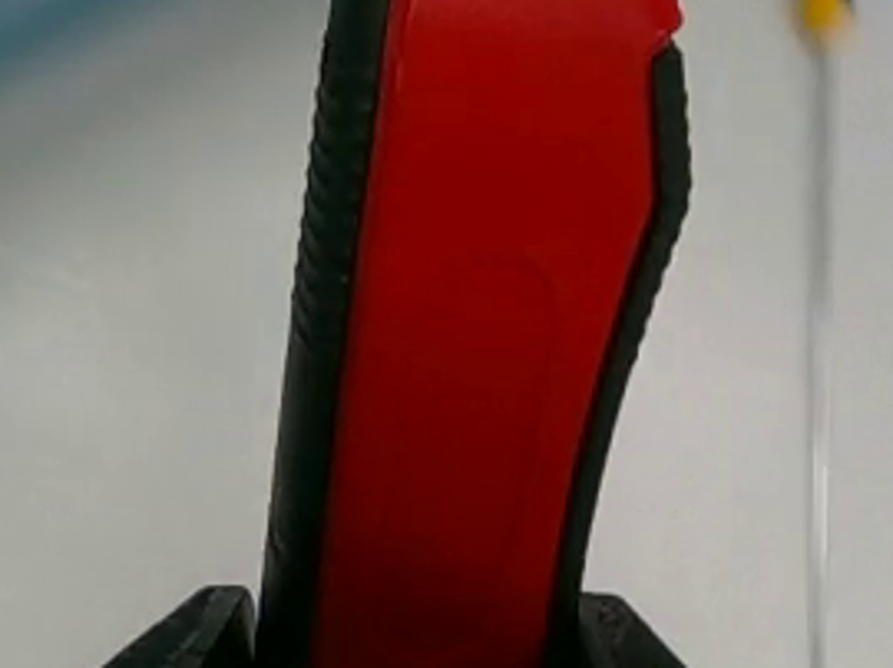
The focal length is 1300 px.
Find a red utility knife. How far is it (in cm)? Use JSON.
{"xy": [467, 454], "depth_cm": 11.6}
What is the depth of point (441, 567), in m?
0.121
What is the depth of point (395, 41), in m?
0.103
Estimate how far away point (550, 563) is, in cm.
12.2
